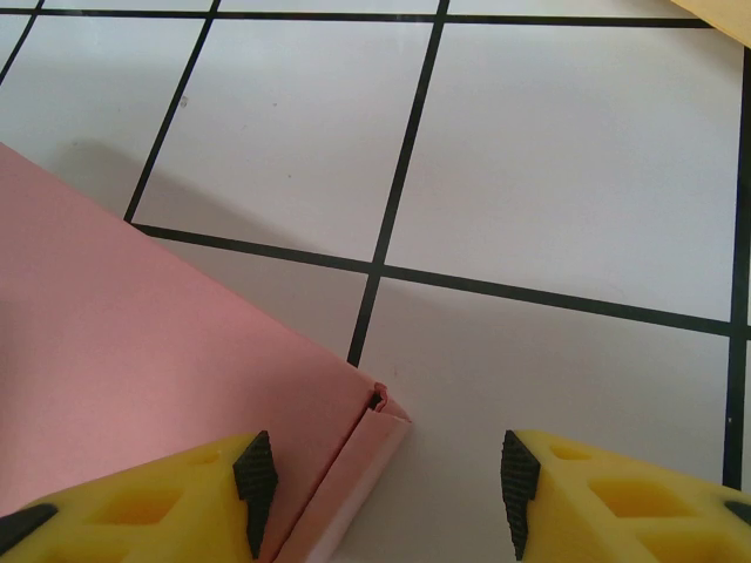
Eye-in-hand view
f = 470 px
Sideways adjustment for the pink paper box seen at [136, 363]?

5.9 cm to the left

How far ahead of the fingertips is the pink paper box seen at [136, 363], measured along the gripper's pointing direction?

2.3 cm

